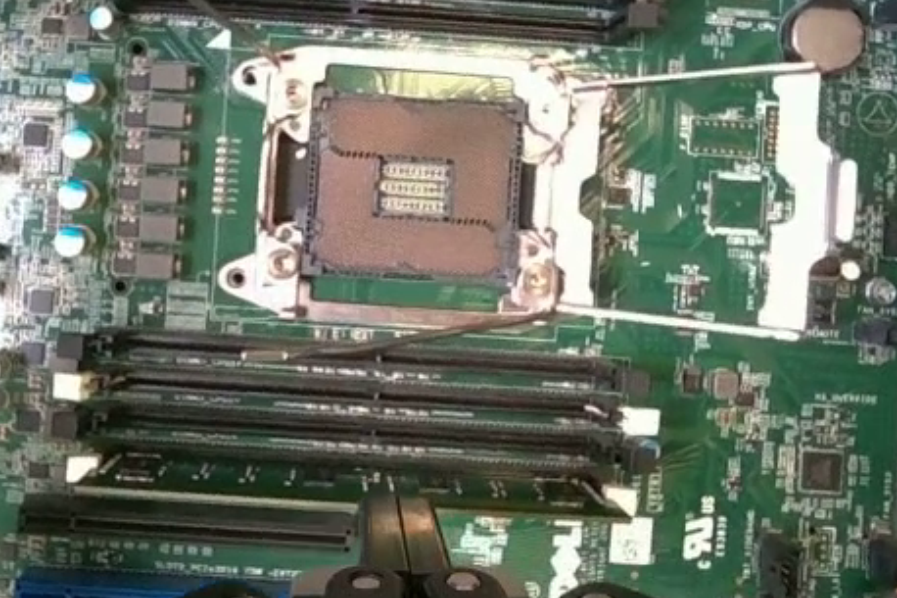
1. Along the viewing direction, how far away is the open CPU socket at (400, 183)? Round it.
I'd estimate 0.22 meters.
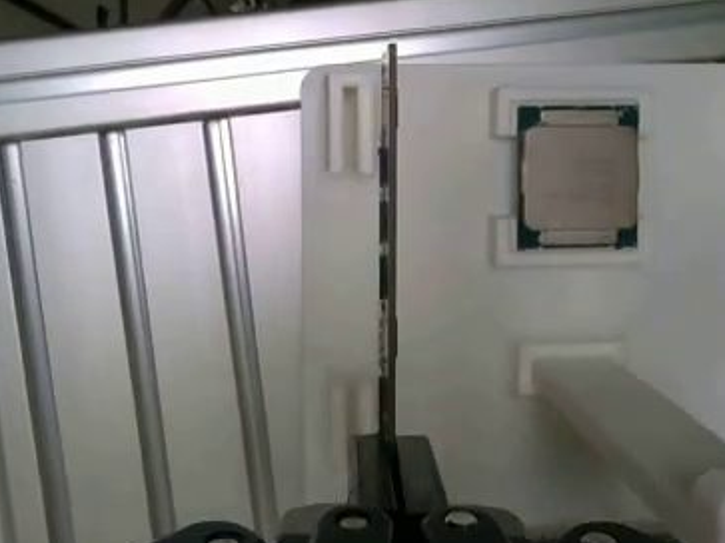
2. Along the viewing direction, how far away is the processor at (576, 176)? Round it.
I'd estimate 0.28 meters.
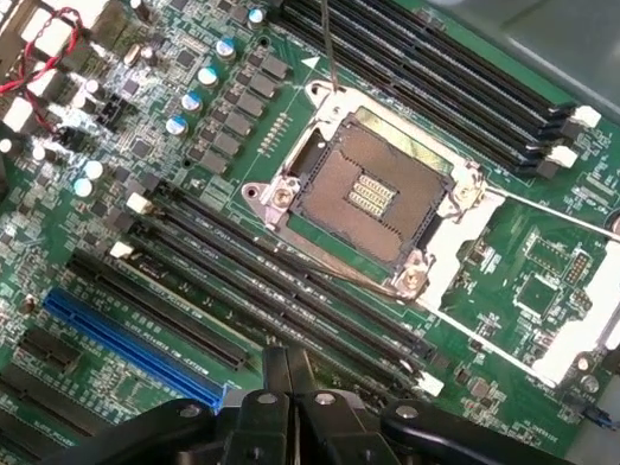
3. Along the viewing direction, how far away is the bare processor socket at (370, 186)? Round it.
I'd estimate 0.22 meters.
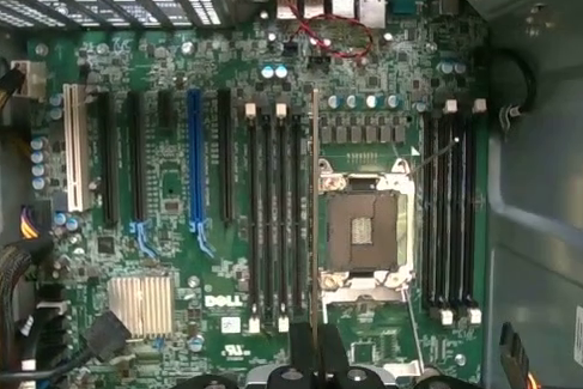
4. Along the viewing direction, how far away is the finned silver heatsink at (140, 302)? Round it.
I'd estimate 0.33 meters.
